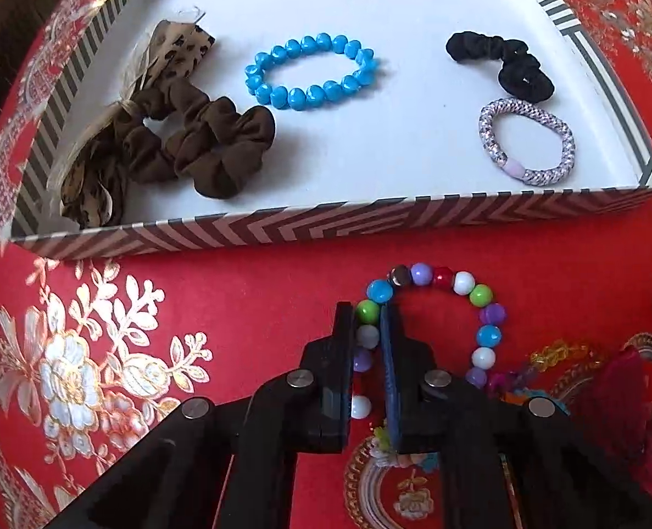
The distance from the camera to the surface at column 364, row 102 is 6.1 inches.
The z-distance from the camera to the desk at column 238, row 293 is 5.4 inches.
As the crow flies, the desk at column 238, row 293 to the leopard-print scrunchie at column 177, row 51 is 5.5 inches.
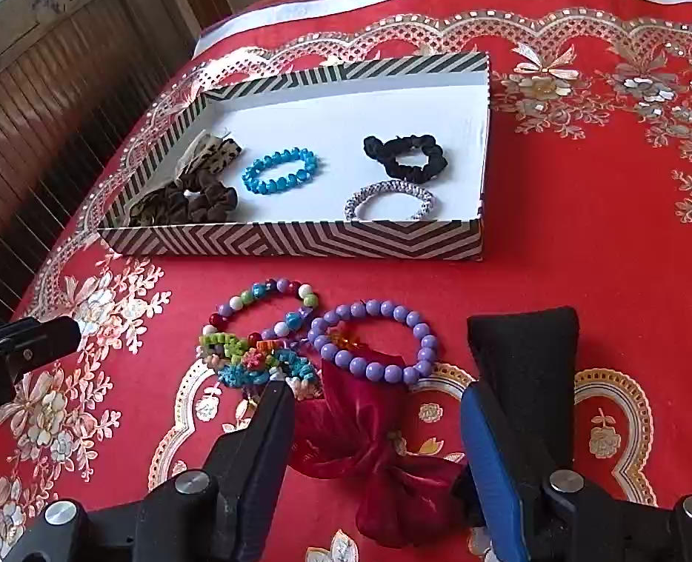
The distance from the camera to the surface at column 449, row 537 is 7.3 inches.
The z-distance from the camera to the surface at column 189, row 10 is 31.0 inches.
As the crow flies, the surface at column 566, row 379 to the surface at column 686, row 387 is 3.2 inches.
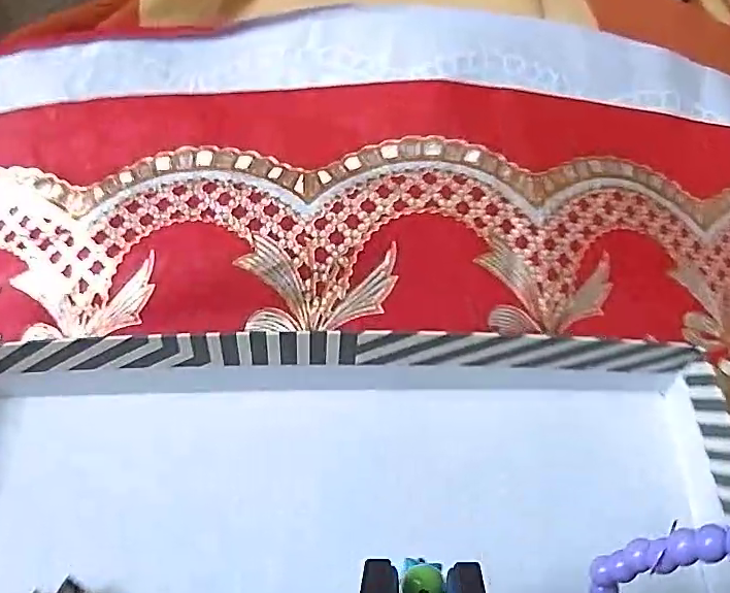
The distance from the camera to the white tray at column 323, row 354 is 9.4 inches.
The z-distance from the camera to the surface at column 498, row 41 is 12.8 inches.
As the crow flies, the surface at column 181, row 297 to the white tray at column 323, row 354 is 3.0 inches.
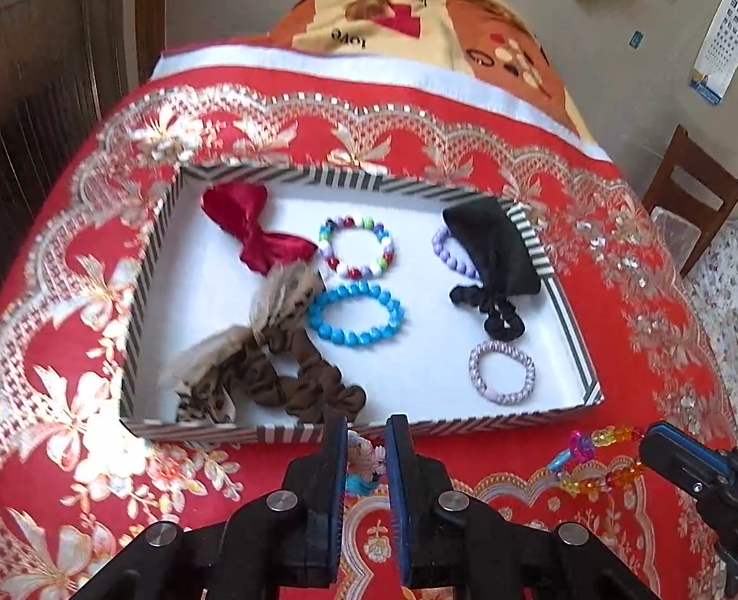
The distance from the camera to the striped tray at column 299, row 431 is 7.8 inches.
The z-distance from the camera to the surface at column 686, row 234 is 35.2 inches.
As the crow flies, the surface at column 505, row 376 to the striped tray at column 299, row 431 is 6.7 inches.
